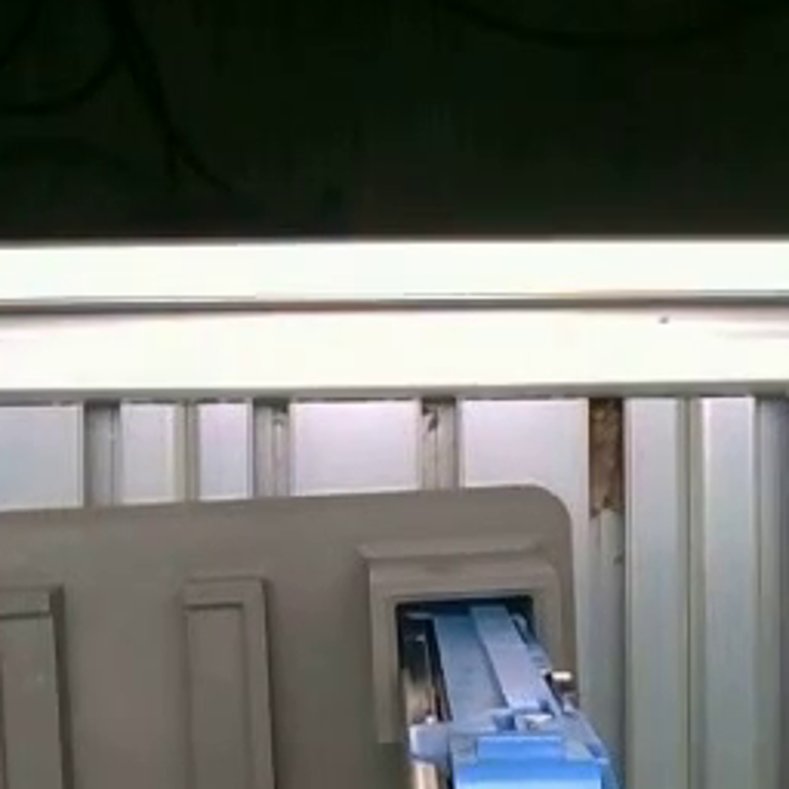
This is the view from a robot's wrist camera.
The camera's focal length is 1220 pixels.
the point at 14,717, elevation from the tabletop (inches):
0.6
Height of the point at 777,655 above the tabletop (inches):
0.0
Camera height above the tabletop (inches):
11.4
